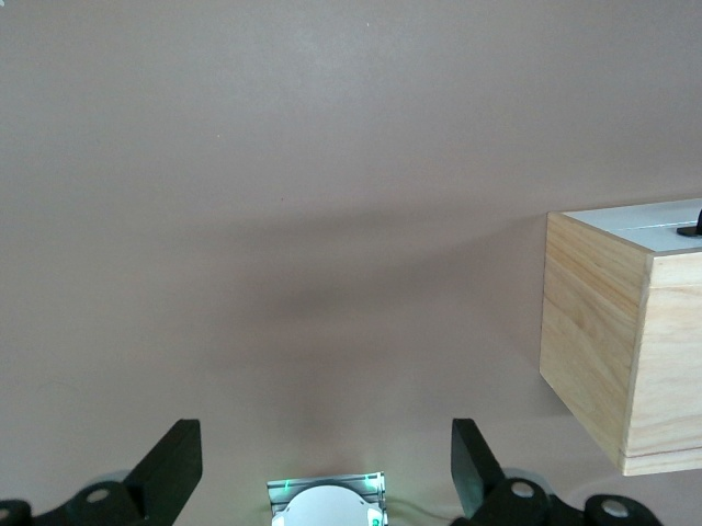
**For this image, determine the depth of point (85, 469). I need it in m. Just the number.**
0.68

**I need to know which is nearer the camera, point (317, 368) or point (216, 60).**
point (216, 60)

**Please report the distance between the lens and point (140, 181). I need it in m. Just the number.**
0.54

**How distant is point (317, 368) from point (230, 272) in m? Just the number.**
0.19

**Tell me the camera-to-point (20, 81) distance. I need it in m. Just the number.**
0.49

